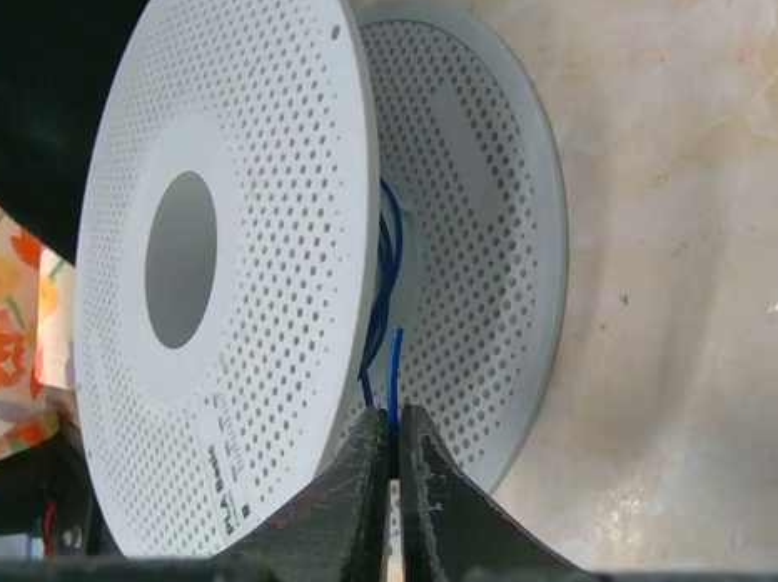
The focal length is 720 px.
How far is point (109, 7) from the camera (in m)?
0.27
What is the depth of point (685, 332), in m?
0.17
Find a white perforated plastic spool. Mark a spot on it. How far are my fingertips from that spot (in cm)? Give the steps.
Where the fingertips would meet: pixel (398, 420), depth ~ 14.9 cm
White perforated plastic spool: pixel (468, 157), depth ~ 22.1 cm
Ahead = object depth - fingertip depth = 22.1 - 14.9 = 7.2 cm
Right of the fingertips ~ 1.9 cm
Down from the fingertips ~ -7.0 cm
Distance = sqrt(ahead**2 + right**2 + down**2) = sqrt(7.2**2 + 1.9**2 + (-7.0)**2) = 10.2 cm
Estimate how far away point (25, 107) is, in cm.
28.9
